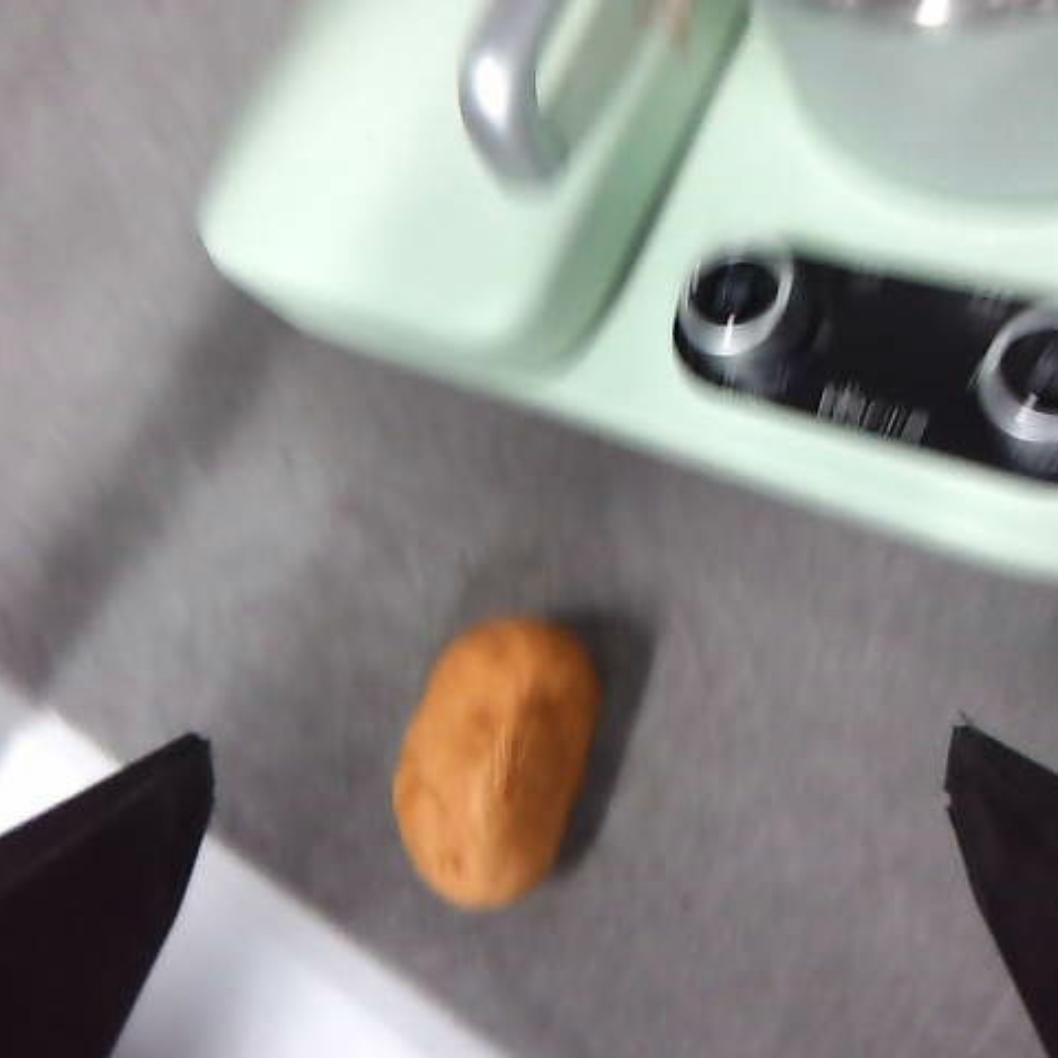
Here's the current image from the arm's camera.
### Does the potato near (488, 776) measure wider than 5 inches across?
no

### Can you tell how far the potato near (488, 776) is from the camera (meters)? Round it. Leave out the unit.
0.30

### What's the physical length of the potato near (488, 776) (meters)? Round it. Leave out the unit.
0.09

